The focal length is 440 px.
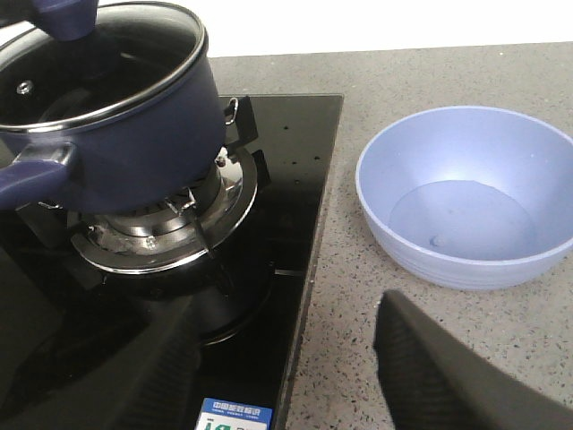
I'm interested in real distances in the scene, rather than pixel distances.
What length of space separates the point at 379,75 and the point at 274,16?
0.515 ft

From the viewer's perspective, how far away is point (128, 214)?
35.9cm

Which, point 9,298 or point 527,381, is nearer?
point 527,381

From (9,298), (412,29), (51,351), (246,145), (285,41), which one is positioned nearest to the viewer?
(51,351)

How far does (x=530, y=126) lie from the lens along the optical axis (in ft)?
1.042

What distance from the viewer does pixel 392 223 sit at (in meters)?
0.353

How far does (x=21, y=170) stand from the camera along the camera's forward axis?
0.250m

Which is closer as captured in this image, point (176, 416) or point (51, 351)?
point (176, 416)

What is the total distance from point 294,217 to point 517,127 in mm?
185

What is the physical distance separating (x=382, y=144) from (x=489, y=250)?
111 millimetres

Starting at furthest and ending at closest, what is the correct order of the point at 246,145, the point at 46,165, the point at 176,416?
1. the point at 246,145
2. the point at 46,165
3. the point at 176,416

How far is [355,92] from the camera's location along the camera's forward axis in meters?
0.507

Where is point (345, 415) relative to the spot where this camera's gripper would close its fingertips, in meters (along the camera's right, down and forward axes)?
(0.033, 0.096, 0.152)

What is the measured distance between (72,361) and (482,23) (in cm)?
55.0

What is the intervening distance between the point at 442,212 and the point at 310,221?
108mm

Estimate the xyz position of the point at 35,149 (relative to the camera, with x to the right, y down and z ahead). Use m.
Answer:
(-0.157, -0.035, 0.273)

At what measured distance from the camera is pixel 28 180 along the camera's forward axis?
245 millimetres

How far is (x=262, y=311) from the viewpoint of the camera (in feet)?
1.055

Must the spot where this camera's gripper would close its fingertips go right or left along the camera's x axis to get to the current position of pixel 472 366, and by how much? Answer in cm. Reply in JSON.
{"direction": "right", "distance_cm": 3.1}

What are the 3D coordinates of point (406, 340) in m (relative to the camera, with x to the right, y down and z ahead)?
(0.024, 0.028, 0.092)

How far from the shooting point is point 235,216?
38.2cm

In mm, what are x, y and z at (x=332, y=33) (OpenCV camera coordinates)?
(55, -221, 565)

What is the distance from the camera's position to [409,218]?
35.6 cm

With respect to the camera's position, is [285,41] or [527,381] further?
[285,41]

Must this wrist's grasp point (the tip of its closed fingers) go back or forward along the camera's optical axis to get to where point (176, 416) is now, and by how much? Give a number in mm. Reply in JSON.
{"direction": "back", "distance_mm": 23}

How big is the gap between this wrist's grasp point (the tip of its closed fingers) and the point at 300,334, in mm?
202

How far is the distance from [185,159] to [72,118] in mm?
78
